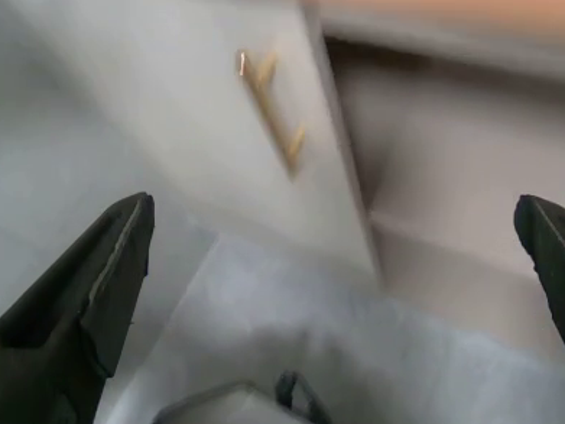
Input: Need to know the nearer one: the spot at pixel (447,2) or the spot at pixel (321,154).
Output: The spot at pixel (447,2)
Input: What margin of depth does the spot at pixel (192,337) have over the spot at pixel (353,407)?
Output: 157 mm
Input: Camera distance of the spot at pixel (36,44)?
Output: 568 mm
